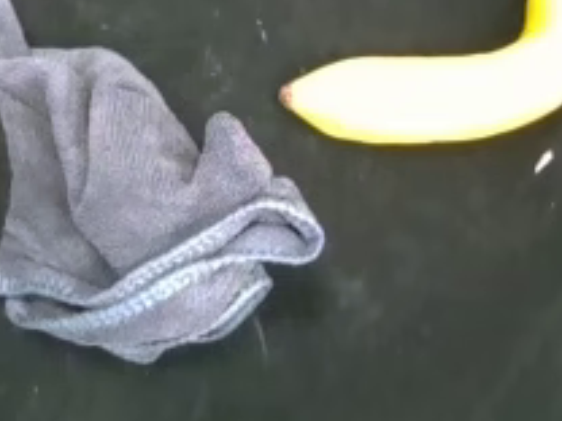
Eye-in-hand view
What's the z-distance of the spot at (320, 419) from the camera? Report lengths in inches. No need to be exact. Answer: 12 inches
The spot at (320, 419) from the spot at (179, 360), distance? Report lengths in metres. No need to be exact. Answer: 0.05 metres
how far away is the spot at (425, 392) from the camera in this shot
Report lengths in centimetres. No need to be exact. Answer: 33 centimetres
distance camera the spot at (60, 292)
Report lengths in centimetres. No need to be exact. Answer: 26 centimetres
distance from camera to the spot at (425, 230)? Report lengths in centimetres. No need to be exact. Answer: 36 centimetres
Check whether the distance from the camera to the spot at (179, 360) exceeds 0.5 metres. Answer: no
